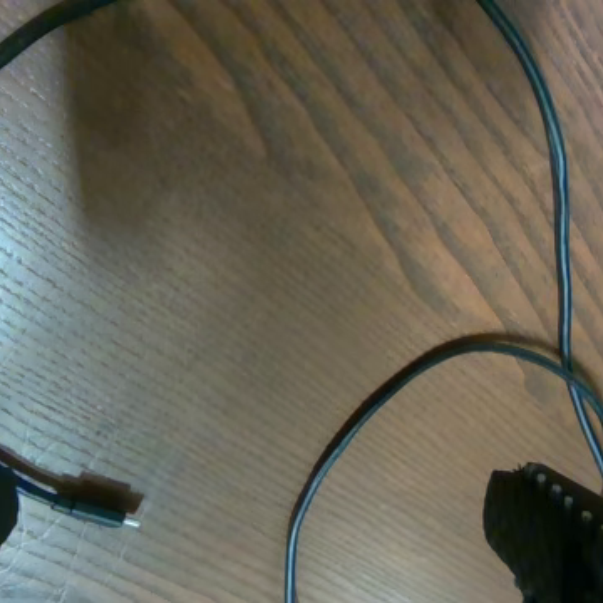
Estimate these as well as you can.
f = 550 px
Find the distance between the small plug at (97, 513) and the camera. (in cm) About 20.7 cm
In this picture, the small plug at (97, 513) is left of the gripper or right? Left
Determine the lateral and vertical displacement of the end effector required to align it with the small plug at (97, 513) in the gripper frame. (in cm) 6.0 cm left, 9.2 cm down
